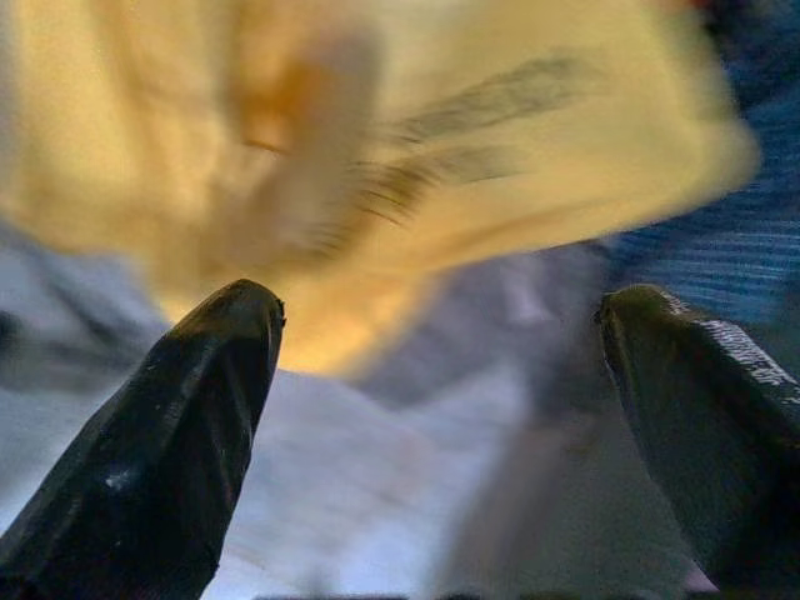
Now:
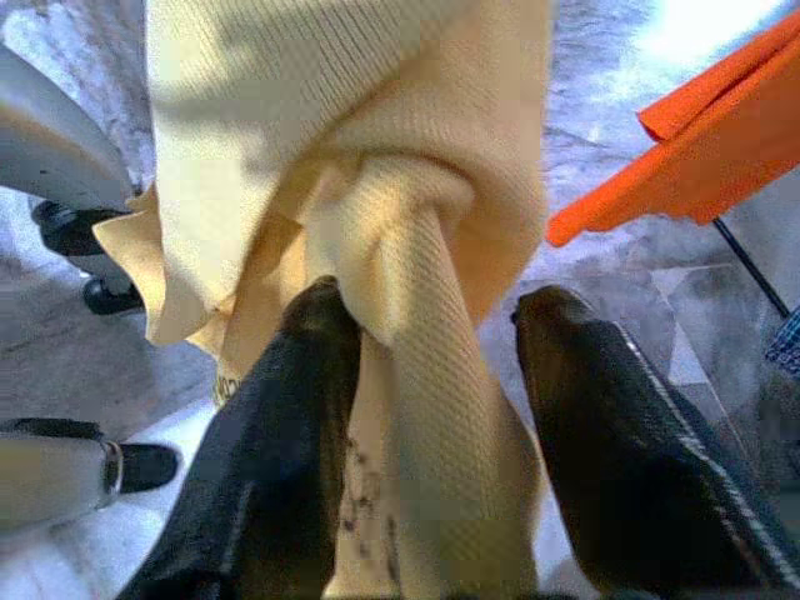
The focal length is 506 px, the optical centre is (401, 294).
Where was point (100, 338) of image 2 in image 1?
out of view
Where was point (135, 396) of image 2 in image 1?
out of view
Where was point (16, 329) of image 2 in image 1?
out of view
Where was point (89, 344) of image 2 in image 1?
out of view
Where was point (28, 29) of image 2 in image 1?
out of view
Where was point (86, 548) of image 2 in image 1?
out of view
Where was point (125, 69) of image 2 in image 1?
out of view
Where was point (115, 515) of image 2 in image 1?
out of view
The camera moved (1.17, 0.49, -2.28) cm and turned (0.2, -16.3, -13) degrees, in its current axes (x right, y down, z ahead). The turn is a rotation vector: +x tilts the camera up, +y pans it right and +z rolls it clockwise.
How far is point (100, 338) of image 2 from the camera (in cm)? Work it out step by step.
Match in image 1: out of view, so can't triangulate
Estimated depth ≈ 73.6 cm
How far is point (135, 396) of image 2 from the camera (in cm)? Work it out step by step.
Match in image 1: out of view, so can't triangulate
Estimated depth ≈ 73.6 cm
